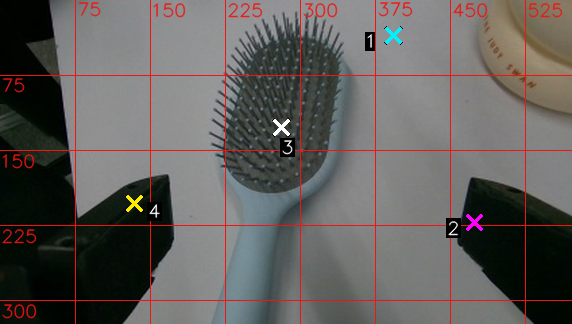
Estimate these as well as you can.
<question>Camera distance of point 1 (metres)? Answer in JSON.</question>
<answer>{"result_m": 0.206}</answer>
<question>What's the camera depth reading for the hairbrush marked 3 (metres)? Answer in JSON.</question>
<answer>{"result_m": 0.163}</answer>
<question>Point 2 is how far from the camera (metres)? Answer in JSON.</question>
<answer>{"result_m": 0.075}</answer>
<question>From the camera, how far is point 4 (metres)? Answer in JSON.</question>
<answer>{"result_m": 0.071}</answer>
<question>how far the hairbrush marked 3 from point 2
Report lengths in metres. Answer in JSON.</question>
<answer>{"result_m": 0.108}</answer>
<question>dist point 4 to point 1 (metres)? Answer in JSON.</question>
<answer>{"result_m": 0.202}</answer>
